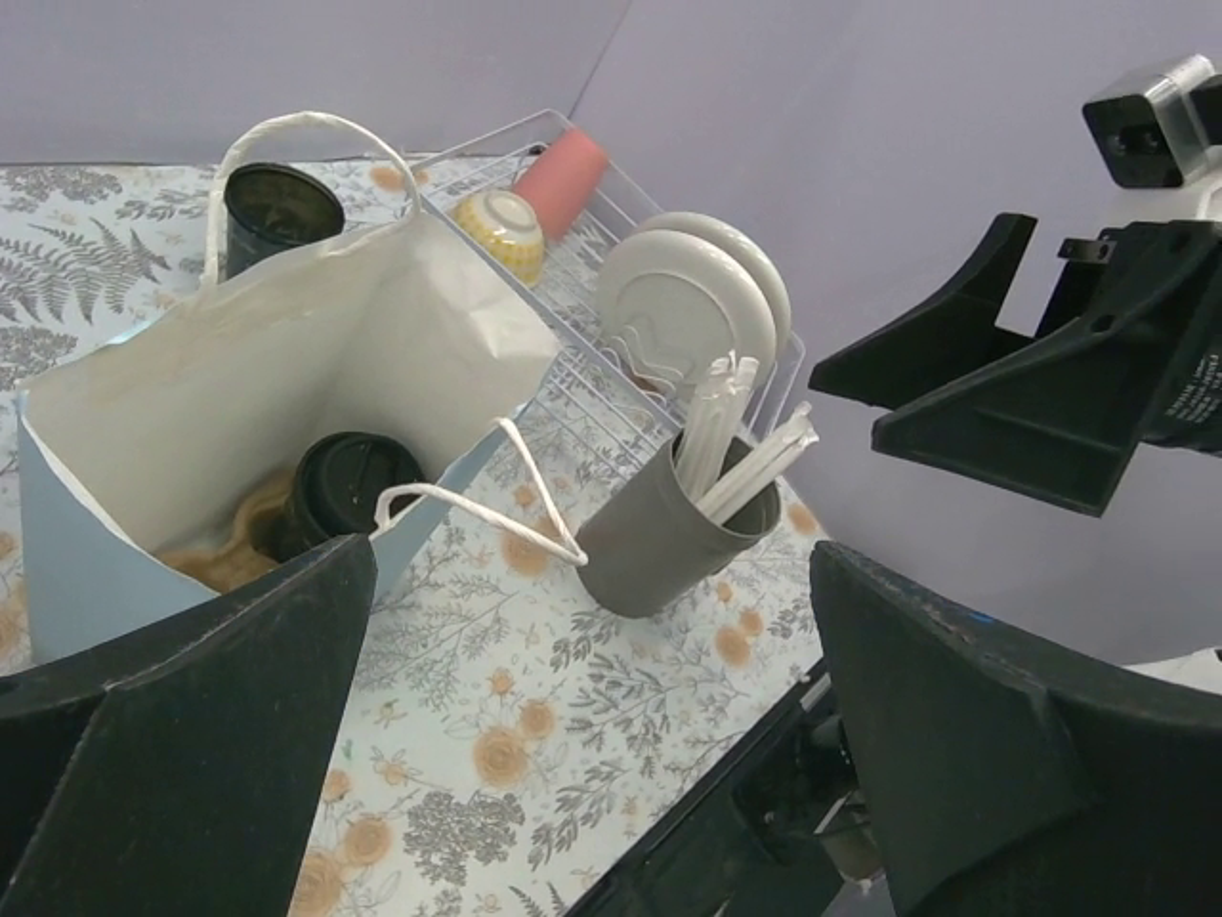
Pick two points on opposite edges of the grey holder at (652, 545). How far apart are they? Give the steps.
Actual size ≈ 9.8 cm
Edge pixels: (629, 483), (713, 571)
Apparent size = √((713 − 629)² + (571 − 483)²) = 122 px
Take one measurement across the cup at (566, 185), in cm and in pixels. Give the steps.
Actual size ≈ 7.1 cm
Edge pixels: (538, 158), (586, 205)
Apparent size = √((586 − 538)² + (205 − 158)²) = 67 px
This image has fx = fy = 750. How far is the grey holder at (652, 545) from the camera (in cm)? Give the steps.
Distance = focal length × actual size ÷ apparent size = 750 × 9.8 ÷ 122 = 60.2 cm
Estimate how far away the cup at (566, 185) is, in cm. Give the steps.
Distance = focal length × actual size ÷ apparent size = 750 × 7.1 ÷ 67 = 79.5 cm
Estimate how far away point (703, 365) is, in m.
0.767
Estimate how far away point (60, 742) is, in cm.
6.3
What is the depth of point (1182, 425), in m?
0.294
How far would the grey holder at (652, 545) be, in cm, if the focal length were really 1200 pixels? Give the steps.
Distance = focal length × actual size ÷ apparent size = 1200 × 9.8 ÷ 122 = 96.4 cm
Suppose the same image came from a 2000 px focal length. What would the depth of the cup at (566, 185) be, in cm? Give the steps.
Distance = focal length × actual size ÷ apparent size = 2000 × 7.1 ÷ 67 = 211.9 cm
